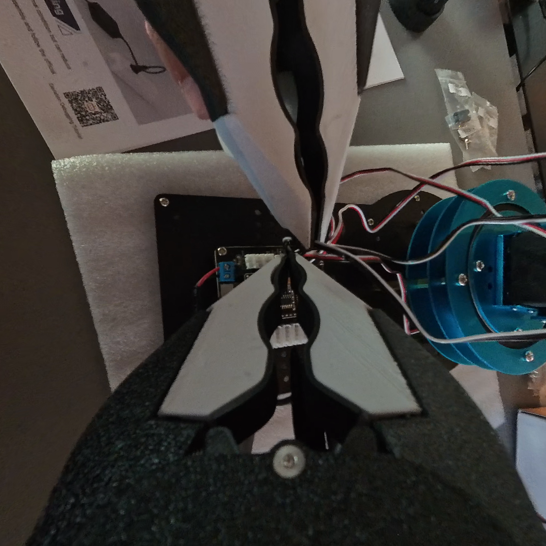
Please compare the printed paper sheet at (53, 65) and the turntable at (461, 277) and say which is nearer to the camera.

the turntable

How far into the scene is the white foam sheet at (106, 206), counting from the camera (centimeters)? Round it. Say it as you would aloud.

seventeen centimetres

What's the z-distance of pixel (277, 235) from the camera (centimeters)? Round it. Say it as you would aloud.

nineteen centimetres

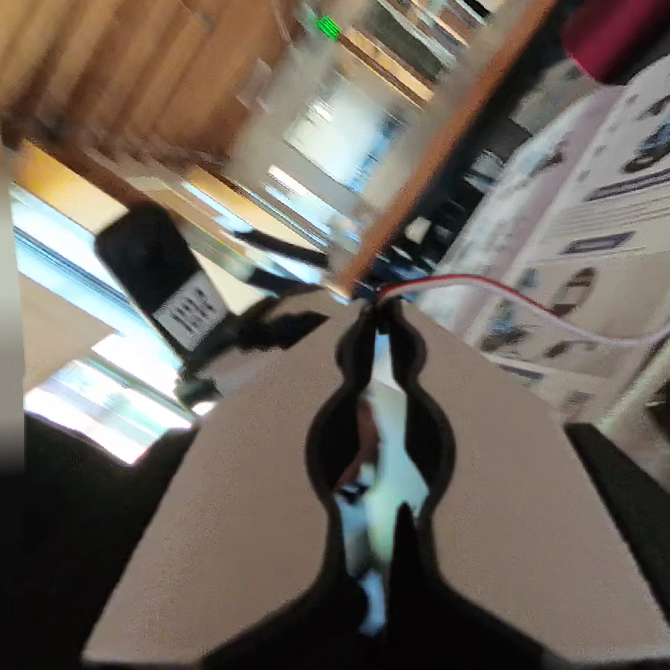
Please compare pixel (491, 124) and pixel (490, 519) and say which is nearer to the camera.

pixel (490, 519)

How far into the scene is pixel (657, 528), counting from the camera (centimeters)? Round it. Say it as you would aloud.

seven centimetres

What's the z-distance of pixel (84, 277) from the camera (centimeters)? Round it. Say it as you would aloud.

four hundred eighty-seven centimetres

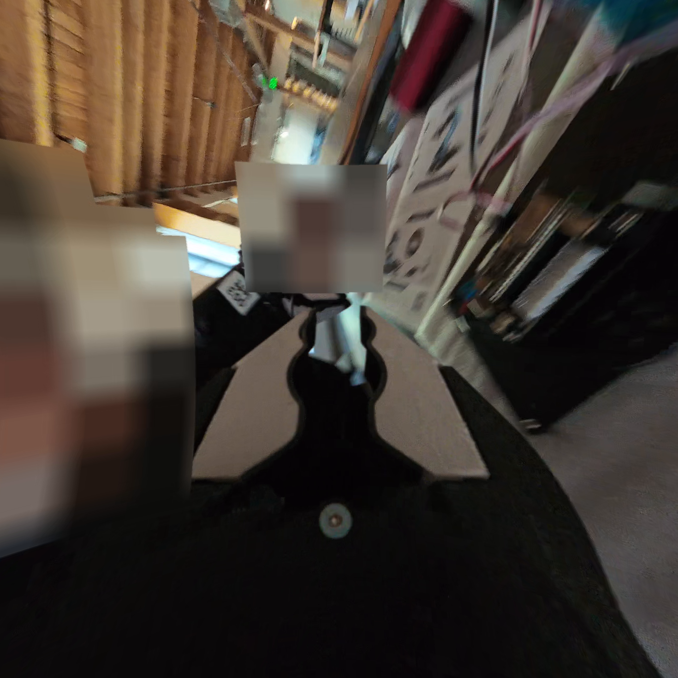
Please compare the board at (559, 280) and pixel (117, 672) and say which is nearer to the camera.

pixel (117, 672)

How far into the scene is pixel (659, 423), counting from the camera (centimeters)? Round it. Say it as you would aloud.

eleven centimetres

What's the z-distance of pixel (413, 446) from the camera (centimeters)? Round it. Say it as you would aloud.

seven centimetres

